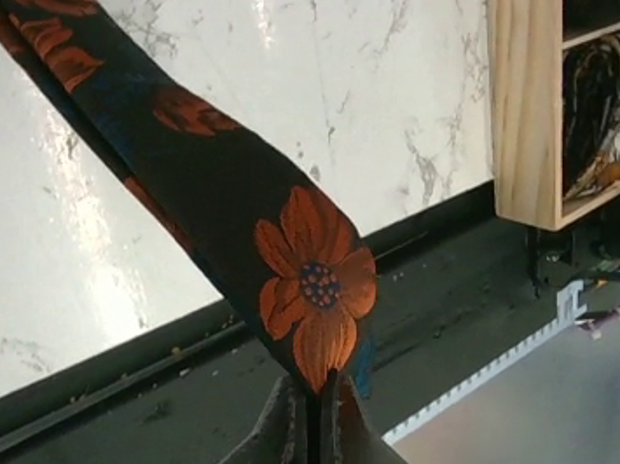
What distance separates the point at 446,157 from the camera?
43.4cm

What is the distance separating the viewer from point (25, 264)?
0.29 meters

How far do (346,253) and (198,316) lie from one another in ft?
0.74

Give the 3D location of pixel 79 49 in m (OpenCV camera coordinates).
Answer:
(-0.050, -0.040, 0.154)

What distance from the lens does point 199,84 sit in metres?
0.32

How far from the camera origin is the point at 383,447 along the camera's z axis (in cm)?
9.5

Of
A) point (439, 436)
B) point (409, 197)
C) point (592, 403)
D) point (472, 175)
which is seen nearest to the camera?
point (409, 197)

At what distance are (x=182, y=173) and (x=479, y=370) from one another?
0.41 m

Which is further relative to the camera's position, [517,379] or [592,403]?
[592,403]

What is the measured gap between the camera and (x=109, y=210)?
30.8 centimetres

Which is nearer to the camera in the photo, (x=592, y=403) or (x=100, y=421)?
(x=100, y=421)

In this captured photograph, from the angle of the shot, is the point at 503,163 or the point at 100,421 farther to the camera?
the point at 503,163

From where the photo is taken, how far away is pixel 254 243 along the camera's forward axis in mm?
131

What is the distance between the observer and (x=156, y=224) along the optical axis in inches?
12.75

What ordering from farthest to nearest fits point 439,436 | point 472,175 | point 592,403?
point 592,403 → point 439,436 → point 472,175

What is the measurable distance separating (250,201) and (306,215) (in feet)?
0.04

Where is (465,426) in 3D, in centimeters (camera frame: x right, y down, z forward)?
(11.8, 14.8, 50.8)

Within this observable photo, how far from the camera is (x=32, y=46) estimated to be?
15.4 cm

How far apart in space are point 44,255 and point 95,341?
4.8cm

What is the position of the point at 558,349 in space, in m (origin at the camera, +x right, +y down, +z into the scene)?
(0.209, 0.099, 0.565)

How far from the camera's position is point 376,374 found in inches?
17.01

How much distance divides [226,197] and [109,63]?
0.148ft

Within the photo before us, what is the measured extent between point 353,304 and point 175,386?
0.23 m
